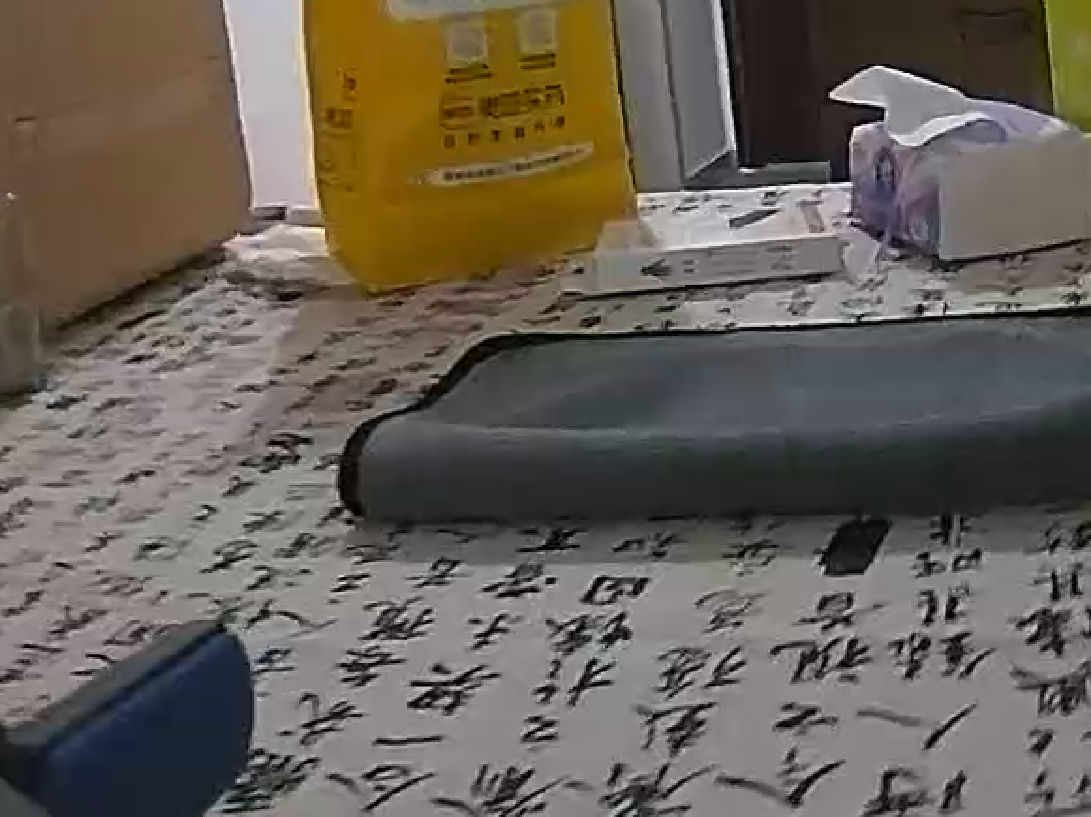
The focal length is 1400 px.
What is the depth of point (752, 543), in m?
0.42
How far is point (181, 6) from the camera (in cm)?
90.0
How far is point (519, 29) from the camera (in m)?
0.78
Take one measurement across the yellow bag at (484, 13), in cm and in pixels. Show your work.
Physical size ≈ 18.4 cm
Edge pixels: (305, 31), (608, 2)
Size in pixels = √((608 - 305)² + (31 - 2)²) = 304 px
